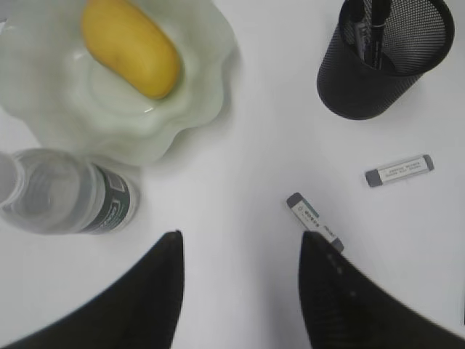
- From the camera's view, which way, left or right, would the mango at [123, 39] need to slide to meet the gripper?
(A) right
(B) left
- (A)
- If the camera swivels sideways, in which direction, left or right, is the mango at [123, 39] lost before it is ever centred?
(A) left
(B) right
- (B)
